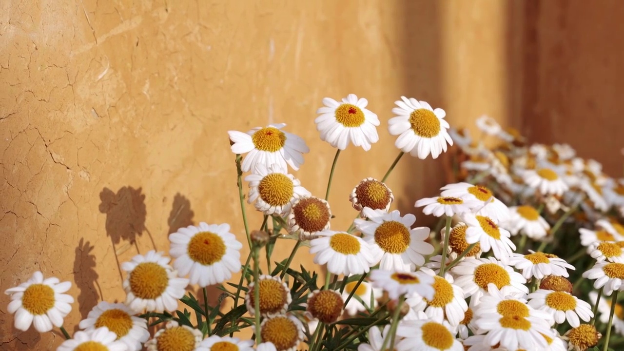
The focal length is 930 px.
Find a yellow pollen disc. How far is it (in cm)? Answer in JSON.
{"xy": [148, 280], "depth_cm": 37.1}
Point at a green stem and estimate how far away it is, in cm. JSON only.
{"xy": [332, 173], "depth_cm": 42.8}
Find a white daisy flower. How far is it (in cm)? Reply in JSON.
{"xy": [394, 239], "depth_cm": 40.1}
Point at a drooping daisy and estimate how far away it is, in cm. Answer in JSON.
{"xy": [269, 146], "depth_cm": 42.7}
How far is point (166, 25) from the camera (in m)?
0.471
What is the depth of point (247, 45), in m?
0.527
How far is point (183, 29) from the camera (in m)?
0.480
